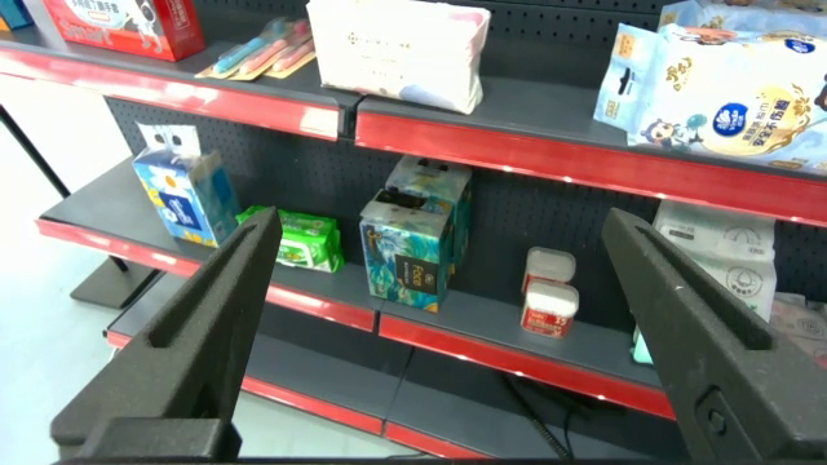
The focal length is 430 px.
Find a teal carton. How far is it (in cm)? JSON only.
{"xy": [185, 180], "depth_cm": 73.2}
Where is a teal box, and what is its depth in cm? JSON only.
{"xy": [406, 244], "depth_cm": 65.4}
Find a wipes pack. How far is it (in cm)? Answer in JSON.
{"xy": [713, 92], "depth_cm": 37.7}
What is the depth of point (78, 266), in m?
1.33
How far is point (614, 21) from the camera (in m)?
0.60
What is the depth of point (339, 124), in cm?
50.5
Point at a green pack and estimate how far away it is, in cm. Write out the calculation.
Position in the image: (312, 237)
Edge pixels: (306, 267), (314, 216)
Apparent size = √((314 - 306)² + (267 - 216)²) = 52 px
True size ≈ 9.5 cm
Distance from the camera = focal length · true size / apparent size = 430 · 9.5 / 52 = 78.6 cm
